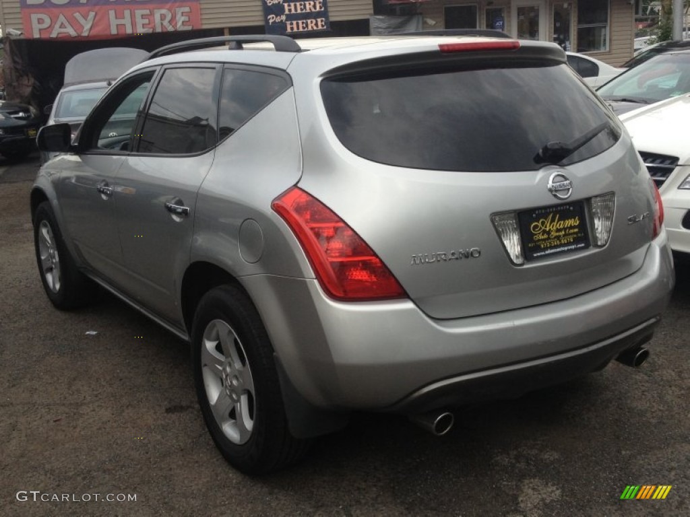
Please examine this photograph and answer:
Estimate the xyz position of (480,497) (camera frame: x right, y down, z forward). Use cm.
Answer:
(51, 90, 297)

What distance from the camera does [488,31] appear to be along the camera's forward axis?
372 centimetres

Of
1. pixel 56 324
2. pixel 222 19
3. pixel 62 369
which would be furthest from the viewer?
pixel 222 19

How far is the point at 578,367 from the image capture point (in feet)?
9.53

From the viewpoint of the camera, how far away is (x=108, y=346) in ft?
15.8

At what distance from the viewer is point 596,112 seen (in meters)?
3.28

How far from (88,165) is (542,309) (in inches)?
115

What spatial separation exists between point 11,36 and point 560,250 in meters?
18.3

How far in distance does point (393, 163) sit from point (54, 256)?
139 inches

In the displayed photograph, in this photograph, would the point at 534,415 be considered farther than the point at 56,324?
No

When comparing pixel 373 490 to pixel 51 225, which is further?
pixel 51 225

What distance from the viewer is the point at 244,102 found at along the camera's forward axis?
326cm

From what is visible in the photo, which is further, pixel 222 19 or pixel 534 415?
pixel 222 19

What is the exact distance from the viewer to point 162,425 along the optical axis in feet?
12.2

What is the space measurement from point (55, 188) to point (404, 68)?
301 centimetres

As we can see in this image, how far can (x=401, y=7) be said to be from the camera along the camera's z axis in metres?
20.3

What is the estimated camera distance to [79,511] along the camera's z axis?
9.94 ft

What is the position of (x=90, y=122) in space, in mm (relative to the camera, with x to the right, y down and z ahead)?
(-1521, -812, 4703)

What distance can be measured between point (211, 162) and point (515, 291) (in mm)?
1390

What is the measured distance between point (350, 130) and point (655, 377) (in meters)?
2.21

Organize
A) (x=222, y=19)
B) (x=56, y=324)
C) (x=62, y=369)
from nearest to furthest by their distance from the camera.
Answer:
(x=62, y=369) → (x=56, y=324) → (x=222, y=19)

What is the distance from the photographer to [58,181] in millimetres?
4996

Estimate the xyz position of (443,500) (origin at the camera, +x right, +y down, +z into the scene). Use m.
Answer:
(0.37, 0.91, 2.96)
